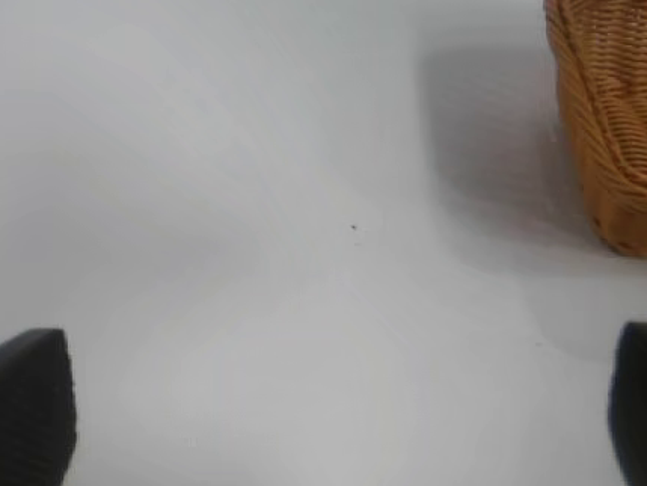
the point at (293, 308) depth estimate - 43.0 cm
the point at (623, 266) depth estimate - 45.4 cm
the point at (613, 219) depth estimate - 42.7 cm
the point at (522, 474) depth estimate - 37.6 cm
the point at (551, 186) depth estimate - 49.1 cm
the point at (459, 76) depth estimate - 55.3 cm
